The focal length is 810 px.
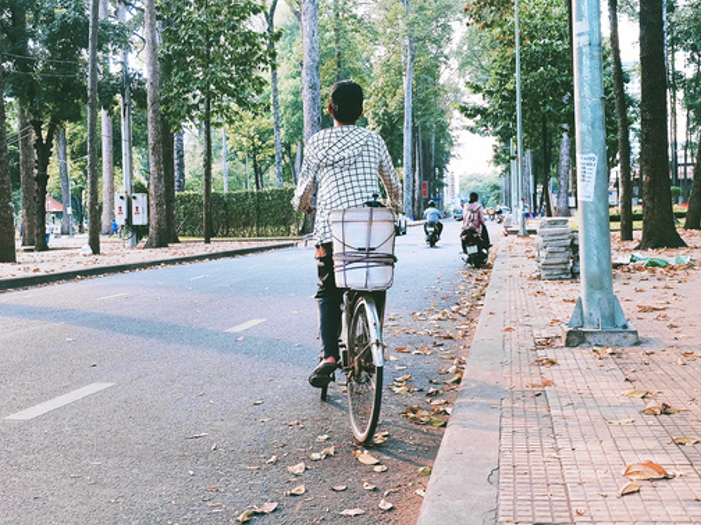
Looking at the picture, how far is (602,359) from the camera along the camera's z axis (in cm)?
635

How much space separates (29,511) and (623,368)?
416cm

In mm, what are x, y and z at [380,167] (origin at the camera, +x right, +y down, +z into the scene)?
(191, -611, 5200)

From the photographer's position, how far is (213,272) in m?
17.1

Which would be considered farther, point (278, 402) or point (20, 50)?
point (20, 50)

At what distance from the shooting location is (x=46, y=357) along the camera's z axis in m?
7.21

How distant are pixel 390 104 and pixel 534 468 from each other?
62901 mm

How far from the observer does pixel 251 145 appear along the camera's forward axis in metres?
66.4

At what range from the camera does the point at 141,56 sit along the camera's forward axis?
1743 inches

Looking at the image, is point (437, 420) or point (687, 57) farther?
point (687, 57)

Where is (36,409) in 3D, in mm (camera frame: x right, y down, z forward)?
(-2109, 987, 5339)

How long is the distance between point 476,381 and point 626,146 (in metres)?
18.3

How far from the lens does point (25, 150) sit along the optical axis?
27.5m

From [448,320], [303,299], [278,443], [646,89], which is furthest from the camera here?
[646,89]

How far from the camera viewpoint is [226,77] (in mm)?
28742

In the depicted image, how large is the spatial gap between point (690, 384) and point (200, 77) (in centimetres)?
2560

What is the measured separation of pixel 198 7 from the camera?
2859cm

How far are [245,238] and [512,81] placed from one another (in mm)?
14197

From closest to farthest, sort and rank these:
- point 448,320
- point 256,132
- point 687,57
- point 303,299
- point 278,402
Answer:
point 278,402 < point 448,320 < point 303,299 < point 687,57 < point 256,132

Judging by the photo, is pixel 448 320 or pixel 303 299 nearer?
pixel 448 320

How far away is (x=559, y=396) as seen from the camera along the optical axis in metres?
5.08

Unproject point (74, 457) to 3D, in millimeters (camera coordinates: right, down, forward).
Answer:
(-1494, 1058, 4305)

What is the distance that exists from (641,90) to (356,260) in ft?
48.9
